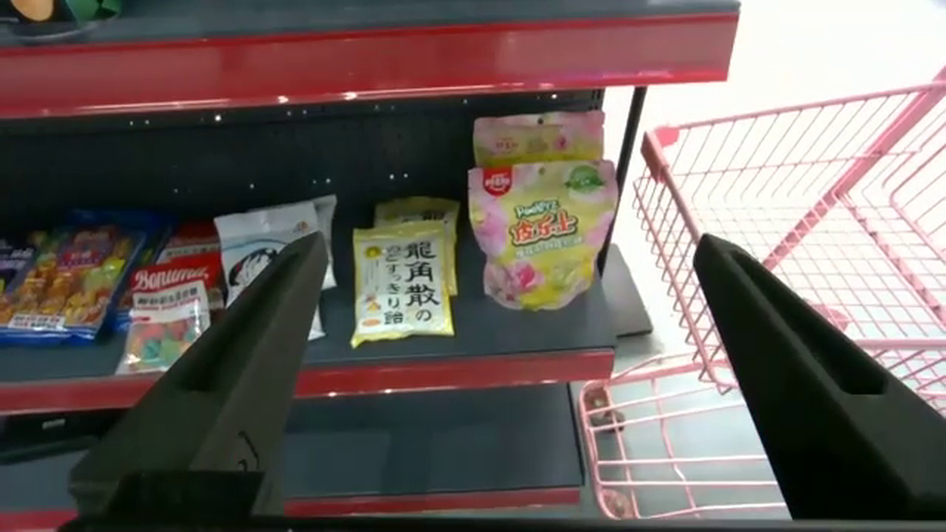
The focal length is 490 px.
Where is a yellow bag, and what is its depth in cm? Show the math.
Position in the image: (402, 300)
Edge pixels: (356, 286), (444, 280)
Size in the image = sqrt((444 - 356)**2 + (286 - 280)**2) = 88 px
Real size ~ 11.9 cm
Depth = focal length * real size / size in the image = 490 * 11.9 / 88 = 66.3 cm
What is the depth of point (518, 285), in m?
0.61
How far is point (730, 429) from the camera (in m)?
0.99
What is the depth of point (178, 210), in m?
0.78
